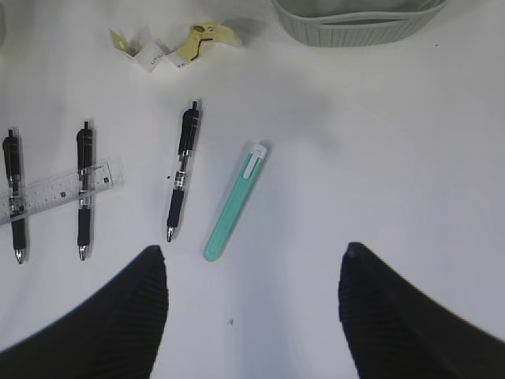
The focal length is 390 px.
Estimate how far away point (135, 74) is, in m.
0.421
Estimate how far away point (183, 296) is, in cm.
39.8
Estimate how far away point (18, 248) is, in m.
0.420
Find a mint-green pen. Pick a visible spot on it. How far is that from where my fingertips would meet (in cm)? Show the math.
Where the fingertips would meet: at (249, 256), depth ≈ 12.1 cm
Mint-green pen: at (245, 183), depth ≈ 38.3 cm
Forward = object depth - fingertip depth = 38.3 - 12.1 = 26.2 cm
Right of the fingertips ≈ -0.7 cm
Down from the fingertips ≈ -1.7 cm
Straight-line distance = √(forward² + right² + down²) = √(26.2² + (-0.7)² + (-1.7)²) = 26.3 cm
